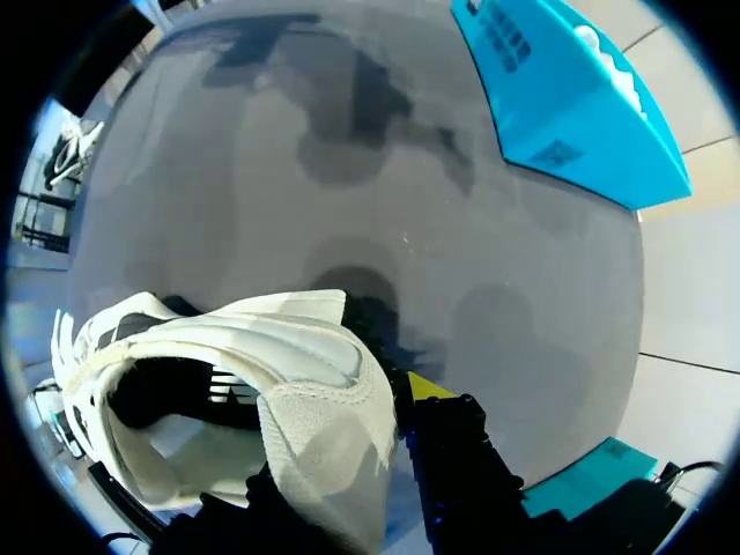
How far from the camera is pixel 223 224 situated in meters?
0.16

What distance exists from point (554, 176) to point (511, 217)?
0.303ft

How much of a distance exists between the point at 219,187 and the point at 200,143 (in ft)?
0.22

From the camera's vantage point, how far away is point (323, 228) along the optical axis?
0.569ft

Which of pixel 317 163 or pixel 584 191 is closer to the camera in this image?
pixel 317 163

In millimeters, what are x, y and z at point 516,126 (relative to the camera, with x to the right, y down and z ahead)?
(118, -143, 164)

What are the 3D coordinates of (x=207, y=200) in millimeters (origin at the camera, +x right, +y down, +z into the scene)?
(-155, -72, 160)

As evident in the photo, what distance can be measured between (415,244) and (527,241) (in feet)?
0.36

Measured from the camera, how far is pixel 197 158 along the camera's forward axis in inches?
6.15

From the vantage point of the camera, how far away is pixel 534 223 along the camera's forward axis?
198 millimetres

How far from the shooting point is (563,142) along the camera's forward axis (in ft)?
0.45

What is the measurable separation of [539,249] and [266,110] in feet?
0.96

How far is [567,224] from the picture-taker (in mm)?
205

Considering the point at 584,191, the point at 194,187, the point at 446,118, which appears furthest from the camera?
the point at 584,191

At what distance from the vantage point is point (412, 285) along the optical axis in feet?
0.60

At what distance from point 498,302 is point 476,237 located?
0.191 ft

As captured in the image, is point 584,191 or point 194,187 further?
point 584,191

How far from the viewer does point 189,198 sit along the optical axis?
0.513ft

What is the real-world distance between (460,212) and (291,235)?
0.14 m

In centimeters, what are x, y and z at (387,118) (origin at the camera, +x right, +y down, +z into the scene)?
(0.1, -14.7, 18.0)

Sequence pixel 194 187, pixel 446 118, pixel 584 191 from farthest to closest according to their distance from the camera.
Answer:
pixel 584 191 → pixel 446 118 → pixel 194 187

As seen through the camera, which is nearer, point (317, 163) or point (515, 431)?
point (317, 163)

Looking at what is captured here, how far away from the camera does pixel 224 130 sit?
15.9 cm
